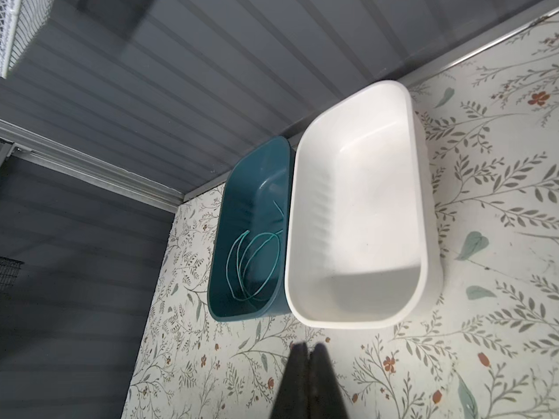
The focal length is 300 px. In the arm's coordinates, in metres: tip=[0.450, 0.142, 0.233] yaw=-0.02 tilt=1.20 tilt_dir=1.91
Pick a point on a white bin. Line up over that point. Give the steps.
White bin: at (362, 265)
Where the gripper would land: (492, 385)
Gap right in the picture ≈ -0.100 m
Gap up in the picture ≈ 0.115 m
Picture right, in the arm's axes = (cos(yaw), sin(yaw)) = (cos(-0.02), sin(-0.02)) = (1.000, -0.020)
Picture up, in the arm's axes = (-sin(yaw), cos(yaw)) = (0.020, 1.000)
Move = gap right * picture right + gap up * picture up = -0.100 * (1.000, -0.020) + 0.115 * (0.020, 1.000) = (-0.098, 0.117) m
New position = tip + move = (0.450, 0.142) + (-0.098, 0.117) = (0.352, 0.259) m
Distance to move = sqrt((-0.098)^2 + 0.117^2) = 0.153 m
Lined up before the move (within 0.02 m)? 0.153 >= 0.02, so no
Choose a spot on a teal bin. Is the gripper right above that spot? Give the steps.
Teal bin: at (247, 261)
Where the gripper would land: (492, 385)
Gap right in the picture ≈ -0.308 m
Gap up in the picture ≈ 0.173 m
Picture right, in the arm's axes = (cos(yaw), sin(yaw)) = (cos(-0.02), sin(-0.02)) = (1.000, -0.020)
Picture up, in the arm's axes = (-sin(yaw), cos(yaw)) = (0.020, 1.000)
Move = gap right * picture right + gap up * picture up = -0.308 * (1.000, -0.020) + 0.173 * (0.020, 1.000) = (-0.305, 0.179) m
New position = tip + move = (0.450, 0.142) + (-0.305, 0.179) = (0.145, 0.321) m
Distance to move = sqrt((-0.305)^2 + 0.179^2) = 0.354 m
Lined up (within 0.02 m)? 0.354 >= 0.02, so no
